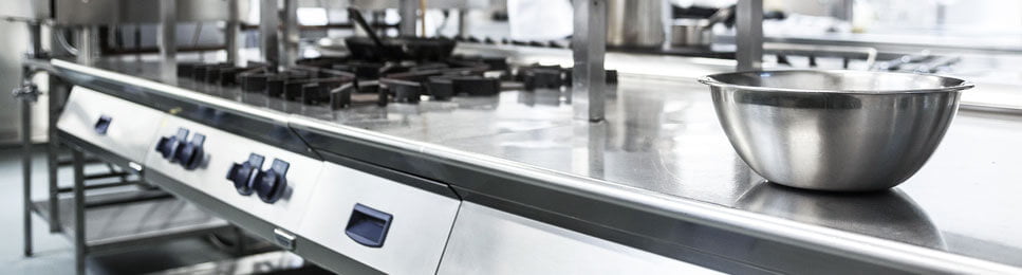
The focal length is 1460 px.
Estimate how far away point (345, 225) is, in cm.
210.6
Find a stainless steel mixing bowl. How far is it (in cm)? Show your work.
Pixel: (835, 124)
Endpoints: (721, 122), (947, 126)
Size in the image = sqrt((947 - 721)**2 + (126 - 122)**2) = 226 px
Actual size ~ 26.0 cm
Depth = focal length * actual size / size in the image = 1460 * 26.0 / 226 = 168.0 cm
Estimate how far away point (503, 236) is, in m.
1.90
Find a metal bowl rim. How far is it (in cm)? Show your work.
Pixel: (890, 91)
Endpoints: (700, 80), (974, 85)
Size in the image = sqrt((974 - 700)**2 + (85 - 80)**2) = 274 px
Actual size ~ 33.2 cm
Depth = focal length * actual size / size in the image = 1460 * 33.2 / 274 = 176.9 cm
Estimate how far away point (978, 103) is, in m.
2.28
